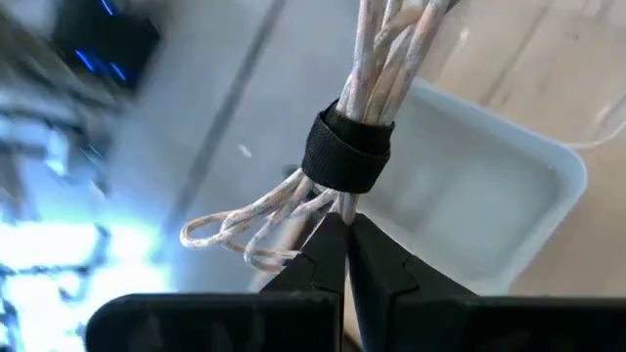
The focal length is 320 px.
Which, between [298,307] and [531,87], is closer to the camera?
[298,307]

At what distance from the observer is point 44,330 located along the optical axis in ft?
9.004

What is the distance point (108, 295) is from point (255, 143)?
1724 millimetres

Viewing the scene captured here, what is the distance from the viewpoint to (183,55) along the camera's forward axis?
2.153 meters

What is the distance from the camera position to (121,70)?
2.214m

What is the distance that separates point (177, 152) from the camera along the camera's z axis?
2.045 m

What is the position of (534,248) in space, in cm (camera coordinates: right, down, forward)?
(20.0, 6.4, 28.6)

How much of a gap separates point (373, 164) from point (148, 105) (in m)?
2.604

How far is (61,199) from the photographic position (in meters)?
2.898

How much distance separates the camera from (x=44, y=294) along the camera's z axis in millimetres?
2833

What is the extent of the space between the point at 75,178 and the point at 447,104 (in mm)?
3369

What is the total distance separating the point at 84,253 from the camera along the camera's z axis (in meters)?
2.561

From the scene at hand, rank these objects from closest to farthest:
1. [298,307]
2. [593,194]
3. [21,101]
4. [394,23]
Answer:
[298,307]
[394,23]
[593,194]
[21,101]

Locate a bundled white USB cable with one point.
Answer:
(364, 72)

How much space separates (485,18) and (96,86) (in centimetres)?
254.4

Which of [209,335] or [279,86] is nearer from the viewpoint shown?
[209,335]

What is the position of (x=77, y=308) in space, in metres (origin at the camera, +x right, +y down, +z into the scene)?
(-1.909, 1.039, 2.518)

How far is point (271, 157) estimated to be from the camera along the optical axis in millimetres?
1601
